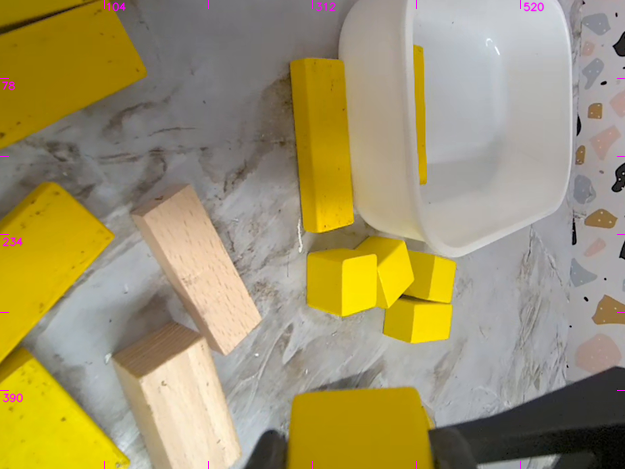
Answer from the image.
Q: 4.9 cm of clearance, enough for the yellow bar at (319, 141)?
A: Yes.
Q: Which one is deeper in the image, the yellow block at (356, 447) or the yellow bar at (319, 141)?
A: yellow bar
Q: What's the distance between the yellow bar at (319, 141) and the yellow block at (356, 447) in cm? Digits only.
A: 18.0
